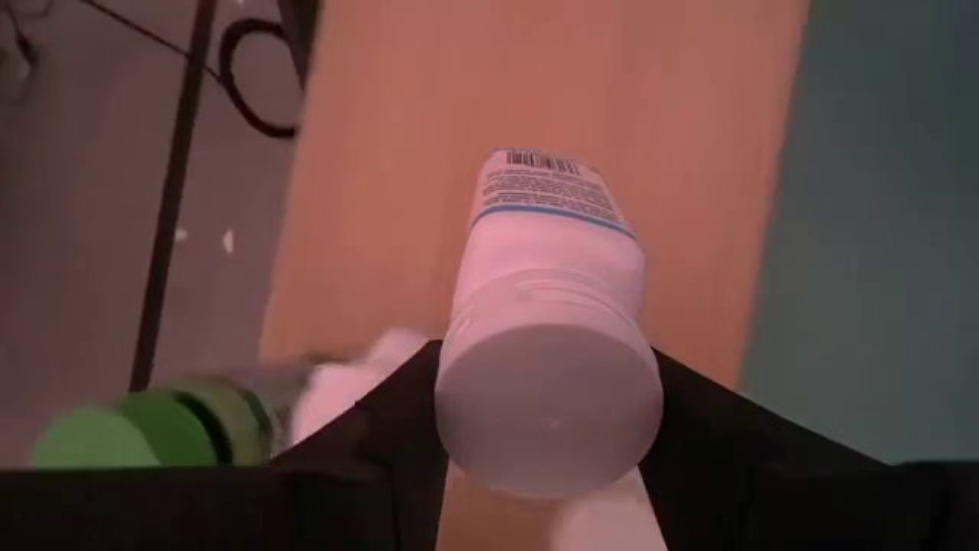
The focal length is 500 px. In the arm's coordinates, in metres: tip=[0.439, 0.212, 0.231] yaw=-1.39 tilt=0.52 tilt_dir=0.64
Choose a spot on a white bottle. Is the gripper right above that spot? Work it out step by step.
White bottle: at (548, 348)
Going straight down, the gripper lands at: (539, 366)
Offset right in the picture ≈ 0.008 m
Offset up in the picture ≈ 0.005 m
Picture right, in the arm's axes = (cos(yaw), sin(yaw)) = (cos(-1.39), sin(-1.39)) = (0.180, -0.984)
Picture up, in the arm's axes = (-sin(yaw), cos(yaw)) = (0.984, 0.180)
Move = offset right × picture right + offset up × picture up = 0.008 × (0.180, -0.984) + 0.005 × (0.984, 0.180) = (0.006, -0.007) m
Goal = tip + move = (0.439, 0.212) + (0.006, -0.007) = (0.445, 0.205) m
Length of the move = √(0.006² + (-0.007)²) = 0.009 m
Lined up (within 0.02 m)? 0.009 < 0.02, so yes
